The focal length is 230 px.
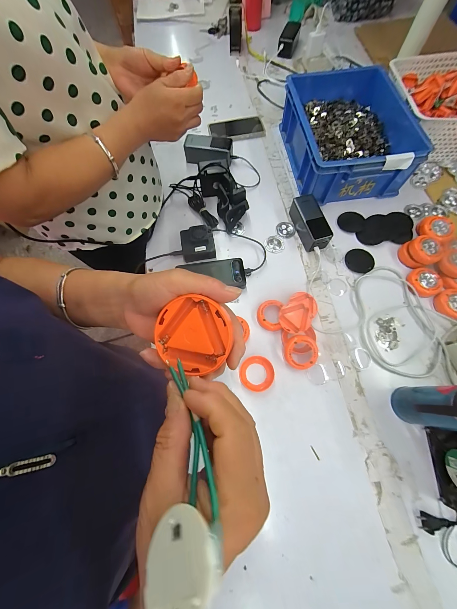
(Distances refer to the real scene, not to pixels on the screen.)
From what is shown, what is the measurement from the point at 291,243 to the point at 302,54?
32.86 inches

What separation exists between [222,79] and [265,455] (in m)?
1.166

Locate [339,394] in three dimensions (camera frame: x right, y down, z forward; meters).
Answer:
(0.217, 0.175, 0.457)

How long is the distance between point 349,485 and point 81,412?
45.0 cm

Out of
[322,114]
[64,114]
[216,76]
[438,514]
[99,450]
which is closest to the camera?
[99,450]

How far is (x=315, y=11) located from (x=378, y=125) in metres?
0.840

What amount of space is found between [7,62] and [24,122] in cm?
6.4

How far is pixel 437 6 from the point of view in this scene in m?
0.754

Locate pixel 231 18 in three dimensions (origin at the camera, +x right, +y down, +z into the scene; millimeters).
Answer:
(11, -1056, 864)

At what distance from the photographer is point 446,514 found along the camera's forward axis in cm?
38.3

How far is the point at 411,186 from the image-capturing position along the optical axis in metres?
0.640

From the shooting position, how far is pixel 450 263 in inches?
20.17

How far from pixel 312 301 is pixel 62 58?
55.1 centimetres

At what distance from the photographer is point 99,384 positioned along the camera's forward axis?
219 mm

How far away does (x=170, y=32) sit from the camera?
99.2 cm

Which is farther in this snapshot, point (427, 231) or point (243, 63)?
point (243, 63)

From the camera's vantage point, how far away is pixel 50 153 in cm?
32.6

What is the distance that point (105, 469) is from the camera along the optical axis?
0.645 ft

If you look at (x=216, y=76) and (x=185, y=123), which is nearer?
(x=185, y=123)

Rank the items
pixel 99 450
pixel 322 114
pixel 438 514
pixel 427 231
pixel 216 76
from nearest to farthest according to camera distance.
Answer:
pixel 99 450
pixel 438 514
pixel 427 231
pixel 322 114
pixel 216 76

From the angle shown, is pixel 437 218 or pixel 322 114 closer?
pixel 437 218

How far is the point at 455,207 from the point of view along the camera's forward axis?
60.4 centimetres

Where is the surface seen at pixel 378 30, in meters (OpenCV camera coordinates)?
(0.621, -1.134, 0.970)
